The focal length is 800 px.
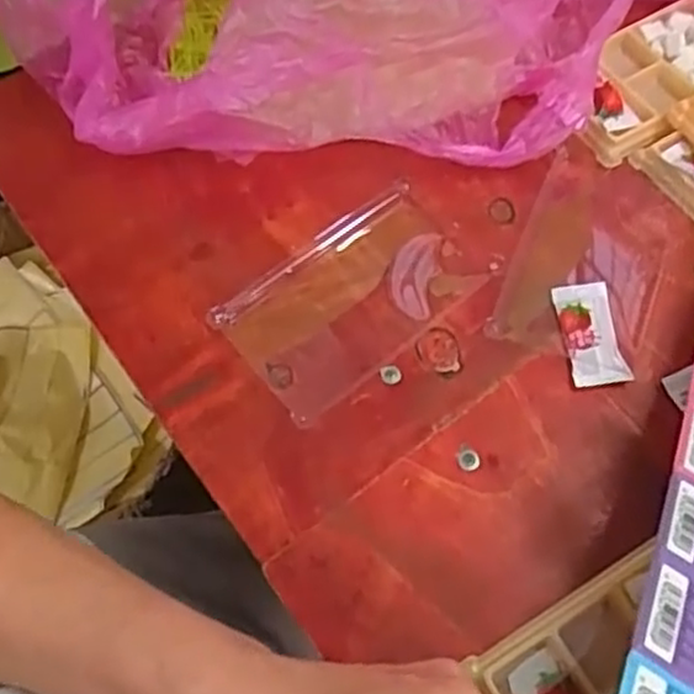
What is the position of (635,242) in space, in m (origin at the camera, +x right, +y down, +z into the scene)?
(0.163, -0.060, 0.449)

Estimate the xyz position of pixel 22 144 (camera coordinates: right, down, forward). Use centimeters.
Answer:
(-20.0, -12.5, 49.1)

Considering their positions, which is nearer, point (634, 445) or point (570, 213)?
point (634, 445)

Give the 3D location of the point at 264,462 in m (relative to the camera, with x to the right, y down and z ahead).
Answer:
(-0.040, 0.055, 0.392)

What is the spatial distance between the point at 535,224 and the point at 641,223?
0.199 ft

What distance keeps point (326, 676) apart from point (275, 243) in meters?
0.239

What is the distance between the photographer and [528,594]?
1.191 ft

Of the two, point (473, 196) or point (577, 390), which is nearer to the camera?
point (577, 390)

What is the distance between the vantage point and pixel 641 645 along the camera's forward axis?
0.283 metres

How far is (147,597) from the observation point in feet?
1.007

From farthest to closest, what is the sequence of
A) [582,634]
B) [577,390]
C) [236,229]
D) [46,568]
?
[236,229] → [577,390] → [582,634] → [46,568]

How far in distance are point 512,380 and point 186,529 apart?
10.89 inches

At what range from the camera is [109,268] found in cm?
44.6

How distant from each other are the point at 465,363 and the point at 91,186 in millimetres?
247

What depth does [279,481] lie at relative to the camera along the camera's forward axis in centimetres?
38.9

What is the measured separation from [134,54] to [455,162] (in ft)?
0.717

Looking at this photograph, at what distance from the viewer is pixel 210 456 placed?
0.396 meters

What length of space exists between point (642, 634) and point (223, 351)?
0.234 m

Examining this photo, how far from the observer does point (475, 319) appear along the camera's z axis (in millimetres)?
421

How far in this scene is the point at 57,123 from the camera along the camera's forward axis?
49.3 centimetres

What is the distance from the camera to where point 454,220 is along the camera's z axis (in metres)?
0.465

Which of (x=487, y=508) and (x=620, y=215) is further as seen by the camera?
(x=620, y=215)

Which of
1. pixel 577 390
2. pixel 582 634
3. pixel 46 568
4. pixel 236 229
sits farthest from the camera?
pixel 236 229
